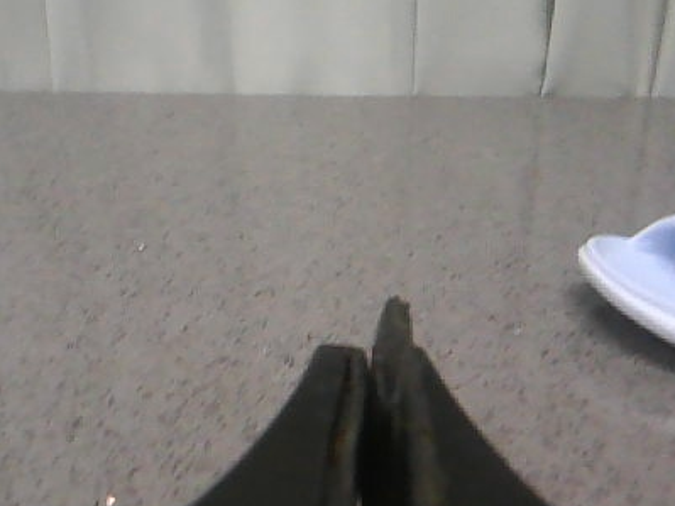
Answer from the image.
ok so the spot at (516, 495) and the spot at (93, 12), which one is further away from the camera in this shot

spot at (93, 12)

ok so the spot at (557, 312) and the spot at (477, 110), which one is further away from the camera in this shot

spot at (477, 110)

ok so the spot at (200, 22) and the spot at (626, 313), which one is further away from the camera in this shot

spot at (200, 22)

